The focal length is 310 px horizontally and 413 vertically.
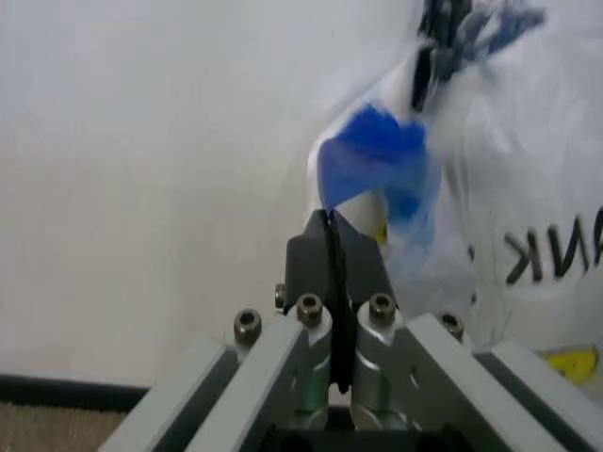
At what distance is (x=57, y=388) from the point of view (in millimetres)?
576

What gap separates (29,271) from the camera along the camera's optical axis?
48.5 cm

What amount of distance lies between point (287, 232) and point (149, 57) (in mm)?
258

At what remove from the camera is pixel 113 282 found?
1.635ft

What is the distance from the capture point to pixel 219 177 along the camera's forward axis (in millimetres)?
445

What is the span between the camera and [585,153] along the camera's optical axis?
0.45 meters

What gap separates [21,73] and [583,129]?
0.77 meters

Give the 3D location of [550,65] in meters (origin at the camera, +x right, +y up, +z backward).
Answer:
(0.339, 0.165, -0.409)

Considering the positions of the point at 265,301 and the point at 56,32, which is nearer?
the point at 56,32

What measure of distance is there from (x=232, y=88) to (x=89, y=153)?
0.705 feet

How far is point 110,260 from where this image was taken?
48.5 cm

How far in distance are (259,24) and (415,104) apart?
0.21m

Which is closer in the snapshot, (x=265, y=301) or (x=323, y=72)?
(x=323, y=72)

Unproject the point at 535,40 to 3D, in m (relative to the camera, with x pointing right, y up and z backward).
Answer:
(0.310, 0.185, -0.398)

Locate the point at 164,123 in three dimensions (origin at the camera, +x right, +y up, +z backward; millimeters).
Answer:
(-184, 107, -415)

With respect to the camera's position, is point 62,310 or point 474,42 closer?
point 474,42

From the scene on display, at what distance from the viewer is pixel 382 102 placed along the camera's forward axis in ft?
1.25

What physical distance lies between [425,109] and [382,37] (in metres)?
0.09

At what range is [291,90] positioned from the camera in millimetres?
408

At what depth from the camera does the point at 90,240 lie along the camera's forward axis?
471 mm

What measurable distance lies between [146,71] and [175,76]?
0.121 feet
